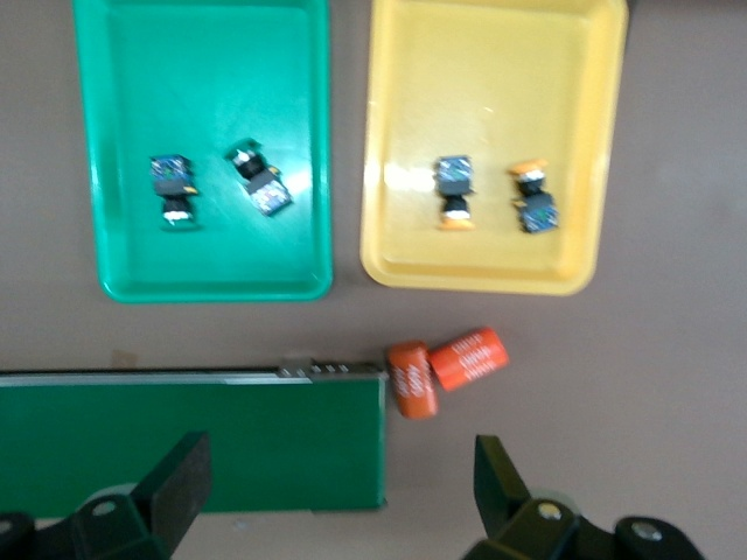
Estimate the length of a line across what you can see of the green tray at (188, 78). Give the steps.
Real size: about 25.2 cm
Edges: (88, 151), (328, 148)
Size in the image = sqrt((328 - 88)^2 + (151 - 148)^2) = 240 px
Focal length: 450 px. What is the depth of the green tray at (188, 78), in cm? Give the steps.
Distance from the camera = focal length * real size / size in the image = 450 * 25.2 / 240 = 47.2 cm
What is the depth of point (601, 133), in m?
0.49
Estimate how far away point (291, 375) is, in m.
0.48
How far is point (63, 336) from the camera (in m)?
0.52
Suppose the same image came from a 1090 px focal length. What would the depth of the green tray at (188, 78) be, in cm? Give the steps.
Distance from the camera = focal length * real size / size in the image = 1090 * 25.2 / 240 = 114.5 cm
